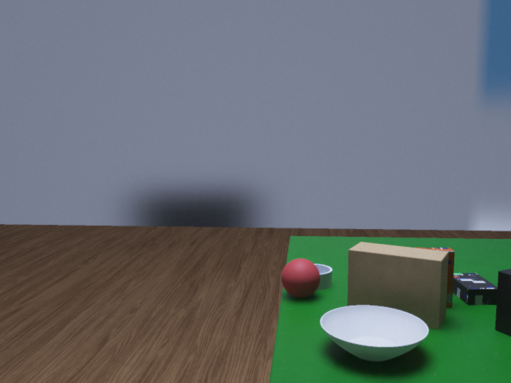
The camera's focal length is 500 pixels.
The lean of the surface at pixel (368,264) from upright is 0°.
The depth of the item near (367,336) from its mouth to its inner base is 1.1 in.
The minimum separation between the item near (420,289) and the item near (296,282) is 2.1 in.
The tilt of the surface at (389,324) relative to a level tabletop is 42°.
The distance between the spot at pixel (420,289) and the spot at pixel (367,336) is 3.7 in.
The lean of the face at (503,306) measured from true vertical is 0°.
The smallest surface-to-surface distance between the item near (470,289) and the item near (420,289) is 2.4 in.
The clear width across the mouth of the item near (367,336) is 4.4 in.
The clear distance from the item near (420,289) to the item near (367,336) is 1.6 in.
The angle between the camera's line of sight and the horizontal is 7°.
